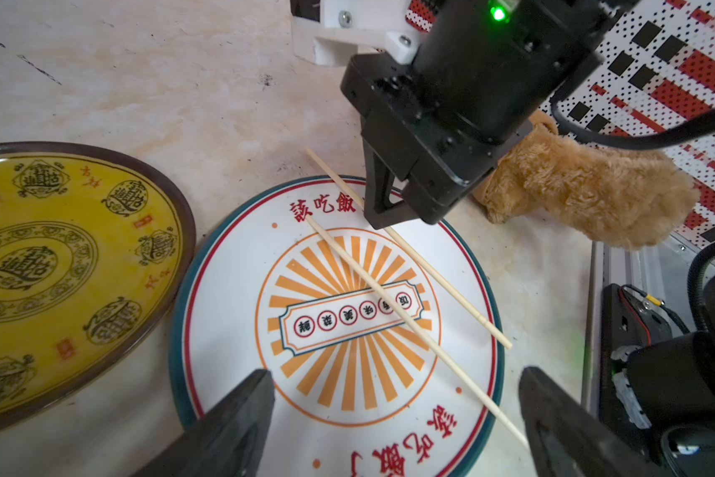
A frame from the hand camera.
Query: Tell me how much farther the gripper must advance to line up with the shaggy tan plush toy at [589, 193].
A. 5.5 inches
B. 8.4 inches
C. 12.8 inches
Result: A
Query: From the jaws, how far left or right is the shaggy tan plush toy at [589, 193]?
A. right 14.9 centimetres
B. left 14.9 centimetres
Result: A
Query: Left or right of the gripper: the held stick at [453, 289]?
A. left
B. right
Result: B
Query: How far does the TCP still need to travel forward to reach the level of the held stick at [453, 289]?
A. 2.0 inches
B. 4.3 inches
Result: B
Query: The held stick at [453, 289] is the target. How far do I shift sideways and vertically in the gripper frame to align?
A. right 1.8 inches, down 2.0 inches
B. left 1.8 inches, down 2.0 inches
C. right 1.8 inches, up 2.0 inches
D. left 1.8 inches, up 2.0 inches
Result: A
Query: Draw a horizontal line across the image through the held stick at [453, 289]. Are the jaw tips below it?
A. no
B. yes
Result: B
